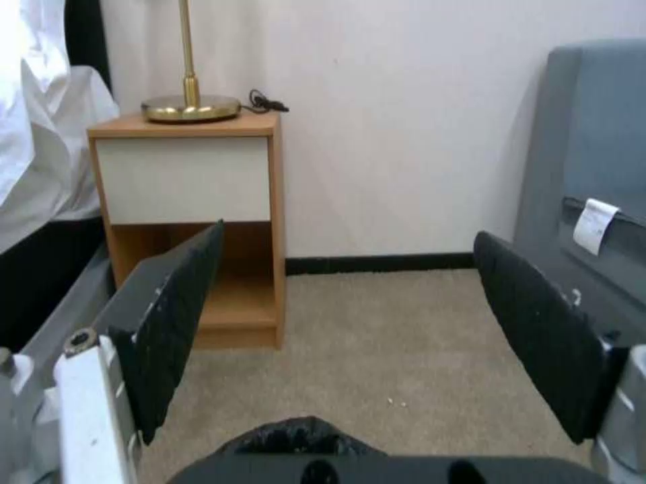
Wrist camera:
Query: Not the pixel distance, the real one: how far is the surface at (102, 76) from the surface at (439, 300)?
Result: 1131 millimetres
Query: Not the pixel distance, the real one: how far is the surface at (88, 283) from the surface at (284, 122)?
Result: 617 millimetres
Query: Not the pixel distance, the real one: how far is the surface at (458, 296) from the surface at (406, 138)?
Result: 423 millimetres
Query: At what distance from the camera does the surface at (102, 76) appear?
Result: 933 millimetres
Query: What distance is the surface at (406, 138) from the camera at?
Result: 1069 millimetres
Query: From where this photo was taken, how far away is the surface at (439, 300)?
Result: 1056 millimetres
